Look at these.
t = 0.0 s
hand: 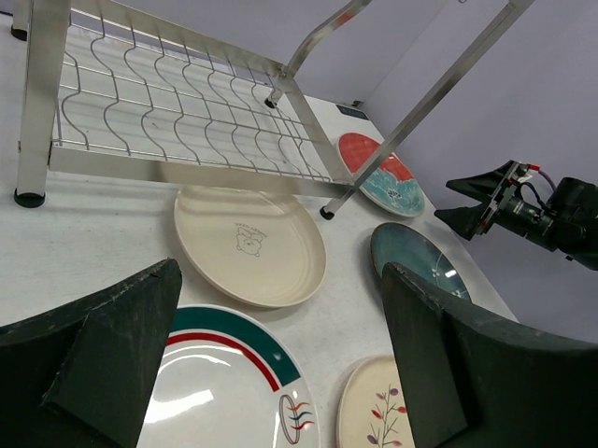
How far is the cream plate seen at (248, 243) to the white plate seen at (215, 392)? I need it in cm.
17.9 centimeters
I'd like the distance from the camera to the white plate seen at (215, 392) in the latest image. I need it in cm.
31.5 centimeters
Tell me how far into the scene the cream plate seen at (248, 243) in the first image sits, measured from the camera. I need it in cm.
44.3 centimeters
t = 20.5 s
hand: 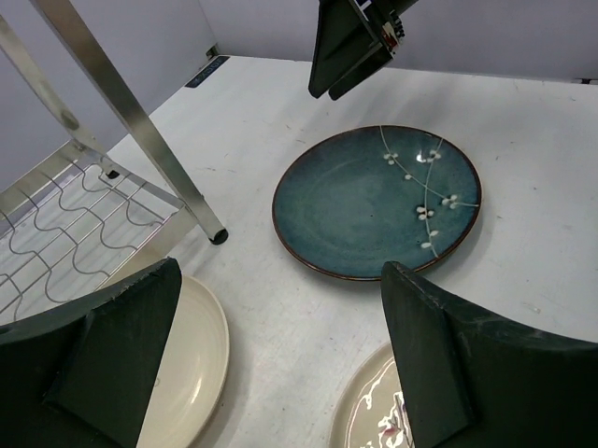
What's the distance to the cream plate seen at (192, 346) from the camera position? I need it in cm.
35.7 centimeters
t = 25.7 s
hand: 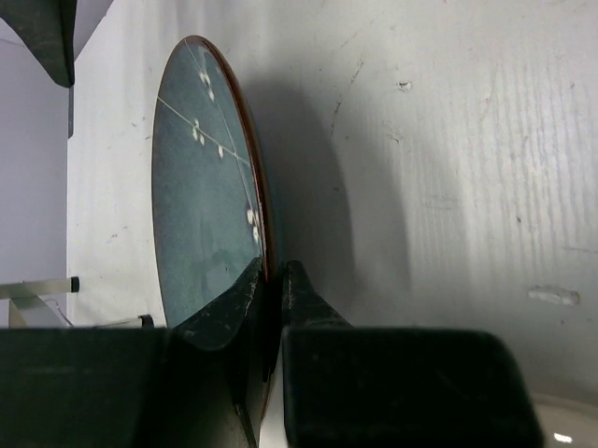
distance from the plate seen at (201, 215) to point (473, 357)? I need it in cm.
20.7 centimeters
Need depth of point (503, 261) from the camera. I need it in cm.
12.3 centimeters
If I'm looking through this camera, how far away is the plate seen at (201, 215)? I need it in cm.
22.6 centimeters
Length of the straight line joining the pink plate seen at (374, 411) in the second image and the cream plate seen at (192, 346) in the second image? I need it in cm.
18.0 centimeters
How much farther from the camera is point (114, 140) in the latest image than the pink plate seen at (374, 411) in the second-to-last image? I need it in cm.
14.0 centimeters
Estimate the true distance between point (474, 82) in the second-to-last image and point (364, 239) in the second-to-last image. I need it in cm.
29.2 centimeters
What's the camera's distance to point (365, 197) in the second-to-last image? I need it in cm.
40.6 centimeters
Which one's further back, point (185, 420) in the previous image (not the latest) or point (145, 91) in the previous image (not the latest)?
Point (145, 91) in the previous image (not the latest)
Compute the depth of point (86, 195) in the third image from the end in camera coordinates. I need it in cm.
36.9 centimeters
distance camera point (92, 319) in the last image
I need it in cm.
47.3 centimeters
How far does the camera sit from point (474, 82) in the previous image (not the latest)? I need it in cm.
48.7 centimeters
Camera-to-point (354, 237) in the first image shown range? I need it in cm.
58.0 centimeters
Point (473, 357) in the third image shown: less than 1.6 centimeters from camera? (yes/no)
No
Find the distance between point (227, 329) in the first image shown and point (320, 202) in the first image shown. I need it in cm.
29.7 centimeters
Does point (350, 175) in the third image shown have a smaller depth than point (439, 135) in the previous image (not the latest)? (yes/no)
Yes
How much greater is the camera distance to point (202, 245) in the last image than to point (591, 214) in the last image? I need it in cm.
12.5 centimeters
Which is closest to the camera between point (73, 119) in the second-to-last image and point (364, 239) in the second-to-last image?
Point (364, 239) in the second-to-last image
